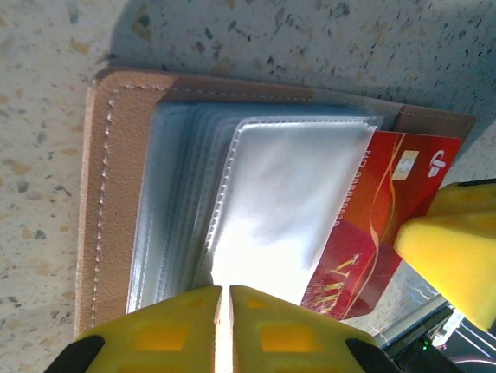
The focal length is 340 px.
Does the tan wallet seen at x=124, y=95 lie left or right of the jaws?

Left, I think.

